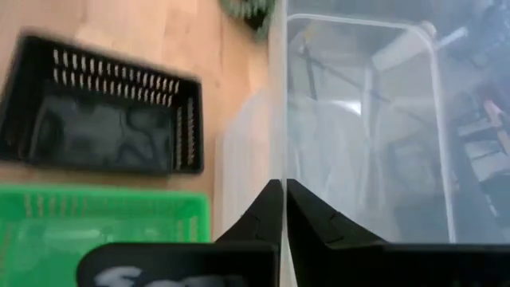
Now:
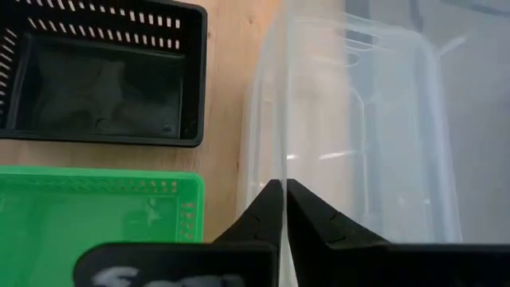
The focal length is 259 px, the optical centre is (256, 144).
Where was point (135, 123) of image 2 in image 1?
[136, 158]
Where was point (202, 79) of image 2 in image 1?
[201, 127]
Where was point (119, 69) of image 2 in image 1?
[122, 116]
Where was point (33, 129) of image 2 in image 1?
[50, 161]
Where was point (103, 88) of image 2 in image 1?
[110, 130]
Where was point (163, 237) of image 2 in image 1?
hidden
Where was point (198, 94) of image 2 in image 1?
[199, 137]
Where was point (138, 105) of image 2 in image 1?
[138, 144]
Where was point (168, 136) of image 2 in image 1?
[163, 169]
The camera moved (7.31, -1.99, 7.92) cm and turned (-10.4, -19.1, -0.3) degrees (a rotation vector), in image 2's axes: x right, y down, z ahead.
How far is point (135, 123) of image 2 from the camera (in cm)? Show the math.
Same point in image 1: (136, 158)
Lens distortion: small
Without the rotation = (136, 158) rotated by (10.4, 19.1, 0.3) degrees = (230, 111)
Parallax in x = 230 - 135 = 95 px
Pixels from centre = 230 - 256 = -26 px
Depth = (focal length · move right - pixels from centre · move ahead) / parallax = (259 · 7.31 - (-26) · 7.92) / 95 = (1893.29 - (-205.92)) / 95 = 2099.21 / 95 = 22.1 cm
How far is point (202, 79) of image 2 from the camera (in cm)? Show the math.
Same point in image 1: (201, 127)
Lens distortion: small
Without the rotation = (201, 127) rotated by (10.4, 19.1, 0.3) degrees = (288, 79)
Parallax in x = 288 - 202 = 86 px
Pixels from centre = 288 - 256 = 32 px
Depth = (focal length · move right - pixels from centre · move ahead) / parallax = (259 · 7.31 - 32 · 7.92) / 86 = (1893.29 - 253.44) / 86 = 1639.85 / 86 = 19.1 cm
